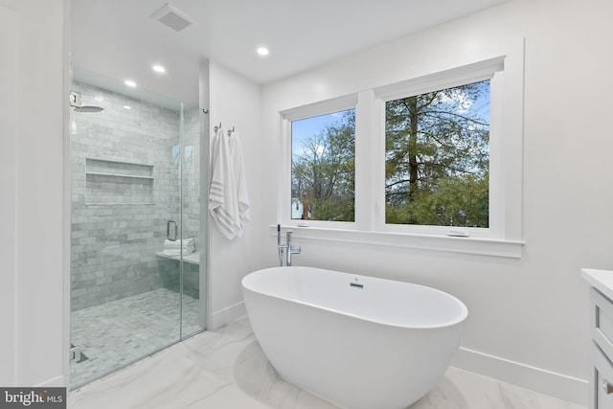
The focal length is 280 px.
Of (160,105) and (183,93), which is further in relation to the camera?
(183,93)

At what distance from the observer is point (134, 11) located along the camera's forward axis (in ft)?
5.97

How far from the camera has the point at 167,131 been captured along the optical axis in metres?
2.45

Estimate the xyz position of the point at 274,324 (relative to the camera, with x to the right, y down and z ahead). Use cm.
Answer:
(-19, 72, 166)

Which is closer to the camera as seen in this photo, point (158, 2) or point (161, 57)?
point (158, 2)

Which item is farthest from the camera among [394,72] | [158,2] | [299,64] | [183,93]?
[183,93]

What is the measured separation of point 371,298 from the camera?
6.86 feet

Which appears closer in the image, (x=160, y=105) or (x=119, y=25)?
(x=119, y=25)

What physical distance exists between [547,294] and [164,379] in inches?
95.0

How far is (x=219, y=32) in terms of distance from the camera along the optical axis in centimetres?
207

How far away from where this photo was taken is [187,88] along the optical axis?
3051 millimetres

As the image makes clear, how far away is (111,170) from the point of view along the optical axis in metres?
2.19

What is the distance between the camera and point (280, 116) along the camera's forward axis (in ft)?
9.42

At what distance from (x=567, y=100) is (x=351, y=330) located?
1.78 m

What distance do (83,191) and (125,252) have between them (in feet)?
2.04

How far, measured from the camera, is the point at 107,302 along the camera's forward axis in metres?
2.24

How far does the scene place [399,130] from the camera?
2295 millimetres

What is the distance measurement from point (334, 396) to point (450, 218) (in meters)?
1.42

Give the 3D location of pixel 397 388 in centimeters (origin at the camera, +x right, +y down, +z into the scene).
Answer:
(44, 90, 135)

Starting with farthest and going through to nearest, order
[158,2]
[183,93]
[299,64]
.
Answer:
1. [183,93]
2. [299,64]
3. [158,2]

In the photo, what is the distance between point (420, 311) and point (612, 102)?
1589 mm

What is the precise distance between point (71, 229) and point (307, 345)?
67.1 inches

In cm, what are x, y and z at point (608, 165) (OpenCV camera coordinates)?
(162, -21, 148)
